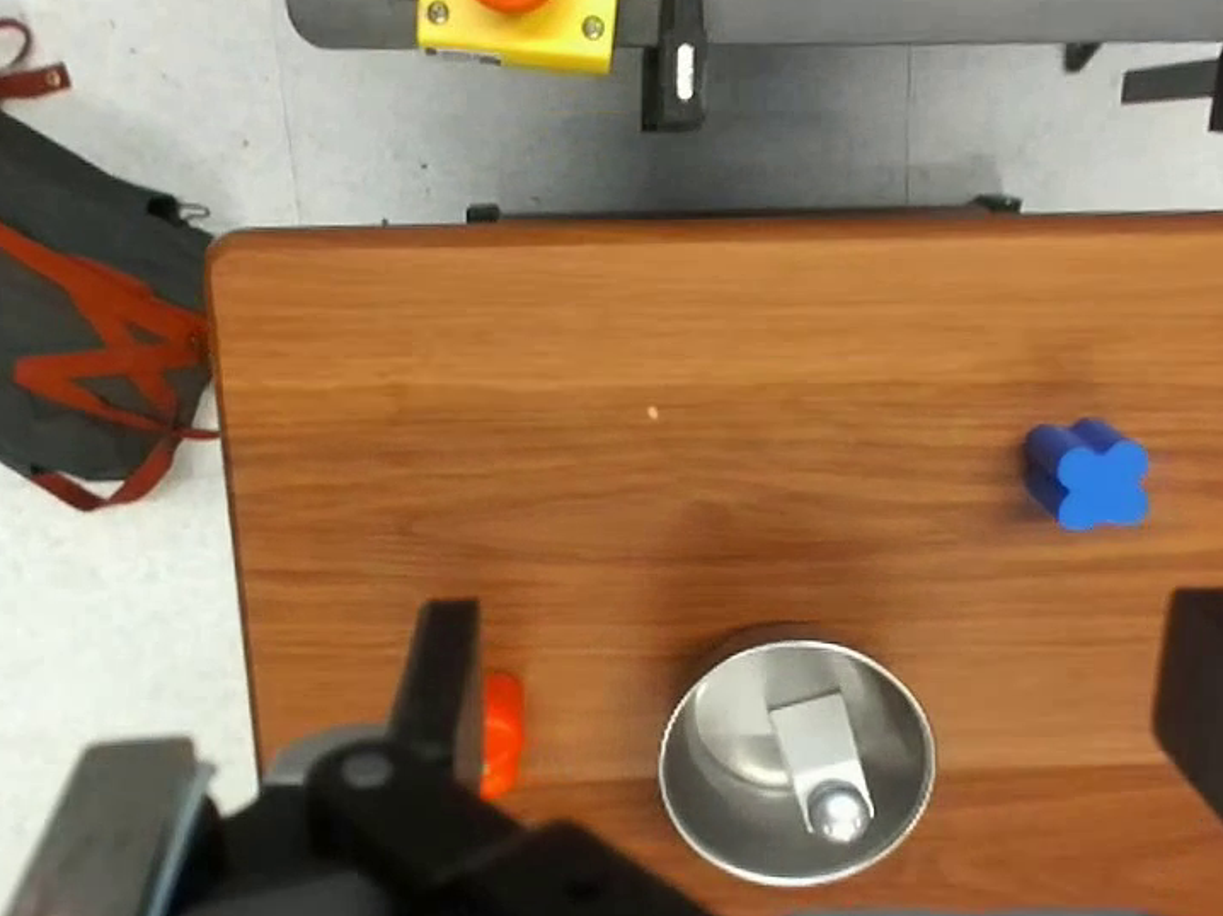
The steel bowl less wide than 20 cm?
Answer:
yes
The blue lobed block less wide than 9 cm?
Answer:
yes
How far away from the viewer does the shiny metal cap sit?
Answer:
55.3 cm
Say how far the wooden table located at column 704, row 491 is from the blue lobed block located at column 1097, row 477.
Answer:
16.4 cm
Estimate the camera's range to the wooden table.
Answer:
55.8 cm
